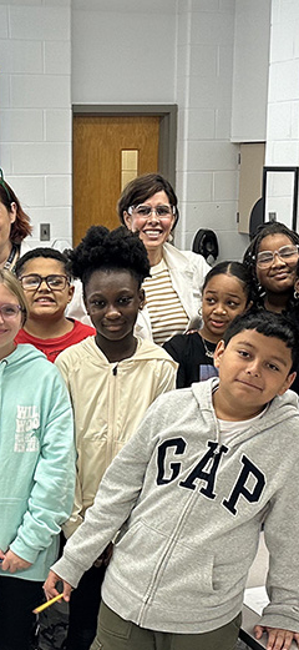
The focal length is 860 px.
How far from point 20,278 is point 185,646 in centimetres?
110

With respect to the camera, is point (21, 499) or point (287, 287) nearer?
point (21, 499)

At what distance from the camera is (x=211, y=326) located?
2478 millimetres

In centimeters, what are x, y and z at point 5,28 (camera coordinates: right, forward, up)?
(-92, 555, 191)

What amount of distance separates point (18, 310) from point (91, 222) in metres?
4.28

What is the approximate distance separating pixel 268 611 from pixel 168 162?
4869 millimetres

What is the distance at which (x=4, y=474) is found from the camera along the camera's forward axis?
206cm

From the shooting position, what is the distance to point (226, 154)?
20.8ft

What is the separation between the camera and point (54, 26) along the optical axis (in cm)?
565

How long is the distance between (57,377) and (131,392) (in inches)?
7.3

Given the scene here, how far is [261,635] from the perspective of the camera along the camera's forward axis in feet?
5.99

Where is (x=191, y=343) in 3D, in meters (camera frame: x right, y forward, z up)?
(0.12, 2.48, -0.05)

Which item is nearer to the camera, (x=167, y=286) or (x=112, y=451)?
(x=112, y=451)

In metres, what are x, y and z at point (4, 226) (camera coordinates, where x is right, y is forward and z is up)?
(-0.46, 2.71, 0.31)

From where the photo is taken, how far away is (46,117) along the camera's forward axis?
5737 mm

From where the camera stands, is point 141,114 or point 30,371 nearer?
point 30,371

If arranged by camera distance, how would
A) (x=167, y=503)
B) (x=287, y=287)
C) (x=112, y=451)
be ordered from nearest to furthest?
(x=167, y=503) < (x=112, y=451) < (x=287, y=287)

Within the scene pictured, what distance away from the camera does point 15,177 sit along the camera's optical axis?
573 cm

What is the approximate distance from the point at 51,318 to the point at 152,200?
24.0 inches

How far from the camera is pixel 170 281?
2815 mm

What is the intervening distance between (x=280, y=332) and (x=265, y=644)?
652 mm

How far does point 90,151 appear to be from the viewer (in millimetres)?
6208

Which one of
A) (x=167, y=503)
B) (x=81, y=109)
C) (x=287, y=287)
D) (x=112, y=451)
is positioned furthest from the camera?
(x=81, y=109)
